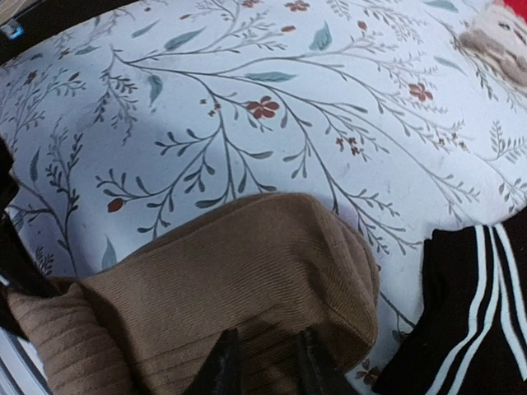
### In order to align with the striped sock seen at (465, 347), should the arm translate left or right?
Right

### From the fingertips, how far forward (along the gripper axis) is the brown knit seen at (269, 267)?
About 0.016 m

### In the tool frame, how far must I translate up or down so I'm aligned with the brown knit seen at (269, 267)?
Up: 0.022 m

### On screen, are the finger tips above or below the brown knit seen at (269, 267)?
Below

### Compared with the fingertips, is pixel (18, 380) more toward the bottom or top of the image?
Bottom

